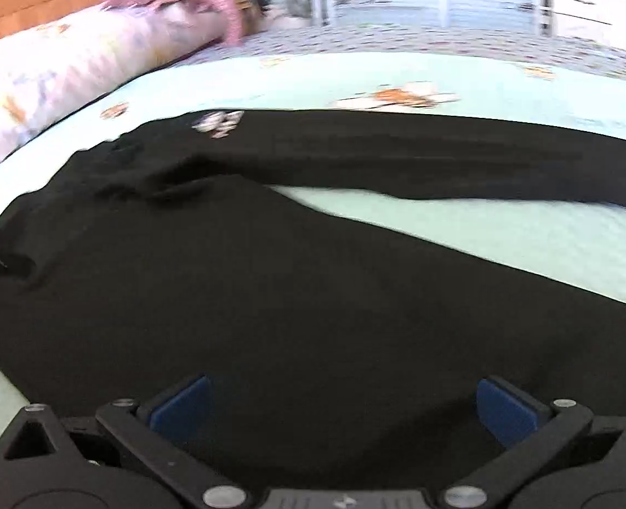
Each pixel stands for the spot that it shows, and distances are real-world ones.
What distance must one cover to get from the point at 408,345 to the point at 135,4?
1128 millimetres

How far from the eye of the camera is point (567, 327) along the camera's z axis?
16.8cm

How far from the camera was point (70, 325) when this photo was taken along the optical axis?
0.685 ft

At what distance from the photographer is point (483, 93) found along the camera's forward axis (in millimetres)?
457

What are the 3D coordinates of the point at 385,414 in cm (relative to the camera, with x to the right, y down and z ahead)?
(2.8, 6.3, 15.1)

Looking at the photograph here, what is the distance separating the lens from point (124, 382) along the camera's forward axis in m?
0.18

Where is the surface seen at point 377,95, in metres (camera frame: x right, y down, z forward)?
(0.074, -0.192, 0.460)

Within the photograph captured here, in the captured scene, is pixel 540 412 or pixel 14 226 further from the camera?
pixel 14 226

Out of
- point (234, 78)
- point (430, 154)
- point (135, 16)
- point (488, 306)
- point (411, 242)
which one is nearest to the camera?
point (488, 306)

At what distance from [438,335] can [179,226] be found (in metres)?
0.18

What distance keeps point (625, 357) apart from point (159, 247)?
27.5 cm

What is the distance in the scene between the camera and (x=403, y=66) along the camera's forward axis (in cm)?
57.5

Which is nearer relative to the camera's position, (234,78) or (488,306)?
(488,306)

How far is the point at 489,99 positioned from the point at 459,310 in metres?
0.36

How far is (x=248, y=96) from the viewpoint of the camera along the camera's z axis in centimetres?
50.9

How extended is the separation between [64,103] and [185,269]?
0.77 m

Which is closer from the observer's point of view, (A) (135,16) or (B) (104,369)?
(B) (104,369)

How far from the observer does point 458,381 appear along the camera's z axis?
0.16m

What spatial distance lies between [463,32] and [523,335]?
3.147 feet

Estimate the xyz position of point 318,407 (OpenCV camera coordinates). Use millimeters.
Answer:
(2, 62, 158)

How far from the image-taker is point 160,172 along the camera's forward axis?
1.014ft

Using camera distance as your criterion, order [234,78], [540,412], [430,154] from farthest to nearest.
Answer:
[234,78] > [430,154] > [540,412]

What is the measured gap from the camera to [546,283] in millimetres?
193
